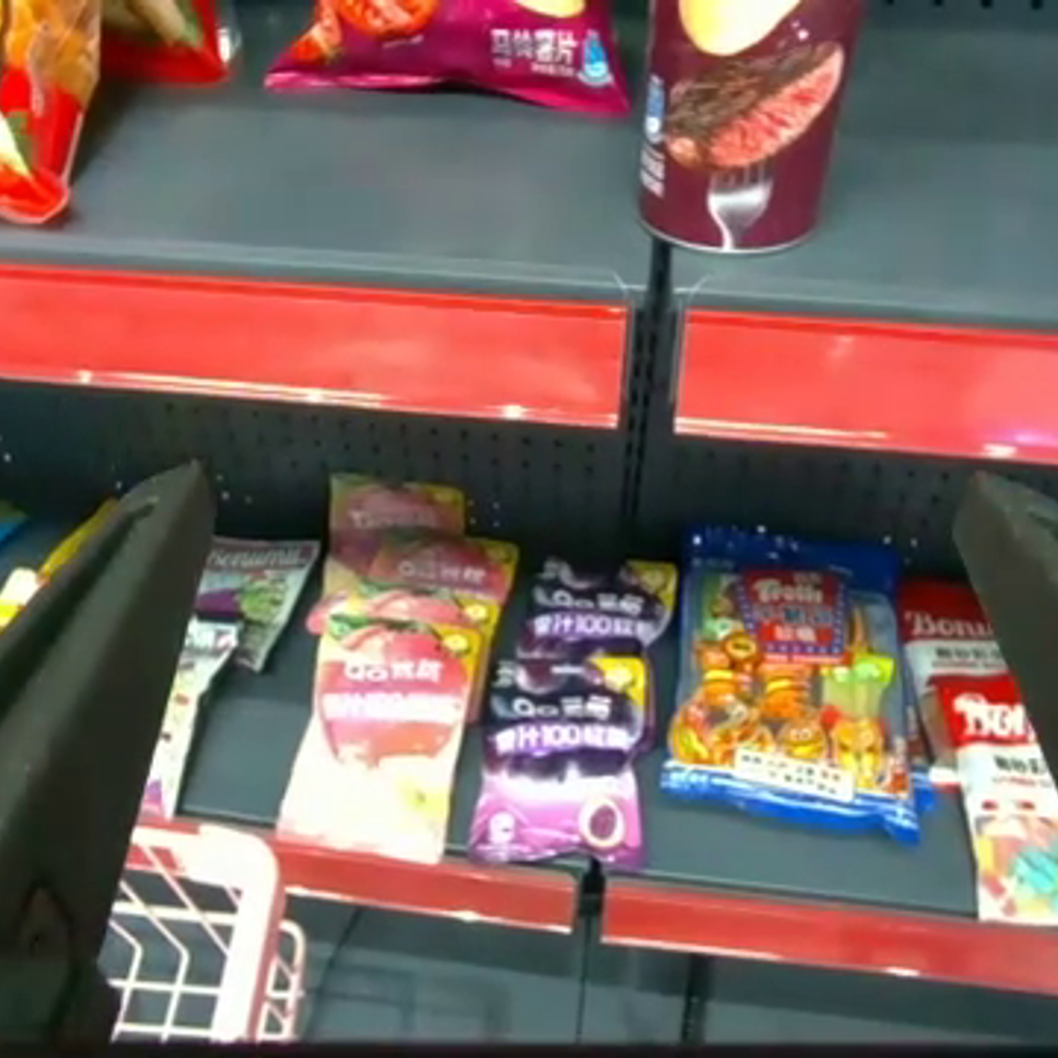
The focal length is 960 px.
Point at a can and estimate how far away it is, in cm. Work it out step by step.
Location: (750, 57)
Edge pixels: (647, 115), (832, 129)
Size in the image = sqrt((832 - 647)^2 + (129 - 115)^2) = 186 px
True size ≈ 6.0 cm
Distance = focal length * true size / size in the image = 960 * 6.0 / 186 = 31.0 cm
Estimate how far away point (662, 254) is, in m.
0.34
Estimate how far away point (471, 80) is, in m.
0.43
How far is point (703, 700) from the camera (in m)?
0.65
